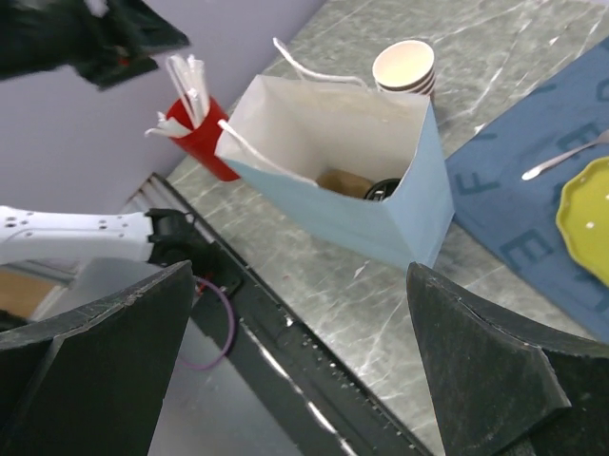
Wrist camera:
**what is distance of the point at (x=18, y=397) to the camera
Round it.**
6 centimetres

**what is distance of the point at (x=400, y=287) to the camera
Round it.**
55 centimetres

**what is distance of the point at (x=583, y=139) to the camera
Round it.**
52 centimetres

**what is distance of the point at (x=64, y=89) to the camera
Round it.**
66 centimetres

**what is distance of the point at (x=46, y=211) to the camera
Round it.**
75 centimetres

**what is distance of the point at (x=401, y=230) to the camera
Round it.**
37 centimetres

